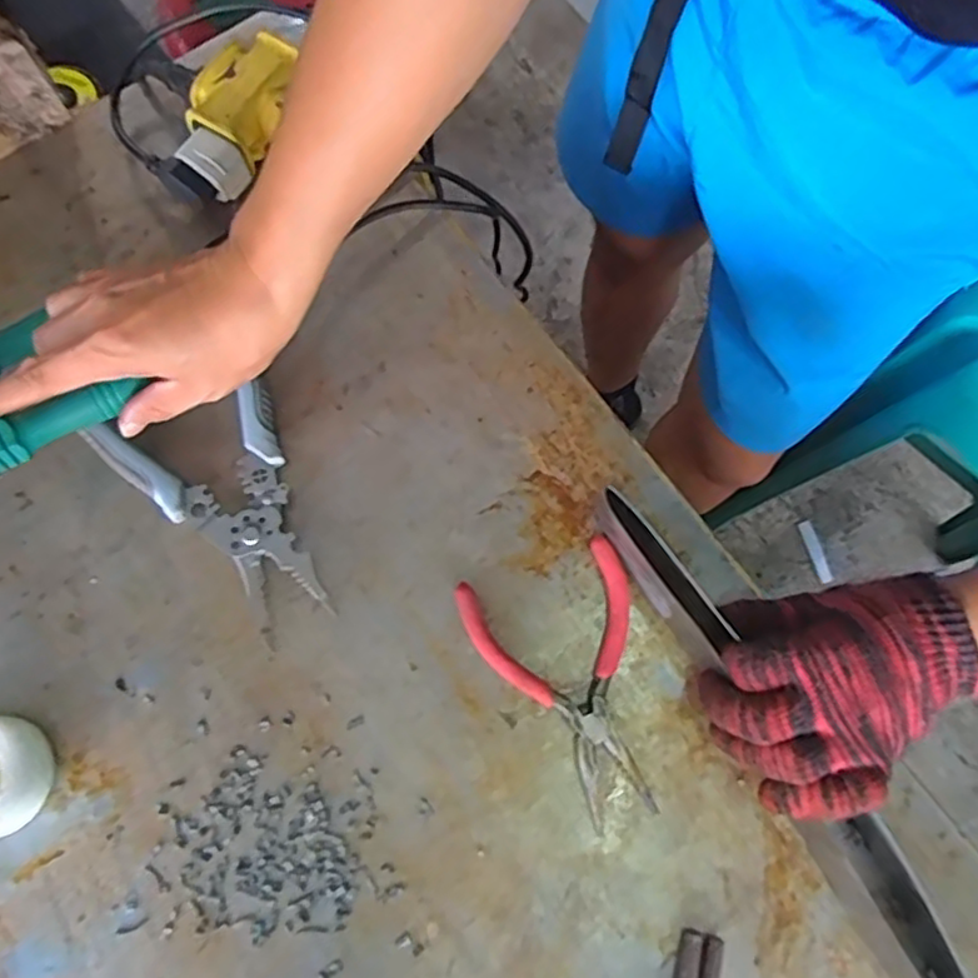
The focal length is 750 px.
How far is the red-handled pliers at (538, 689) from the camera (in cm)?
42.1
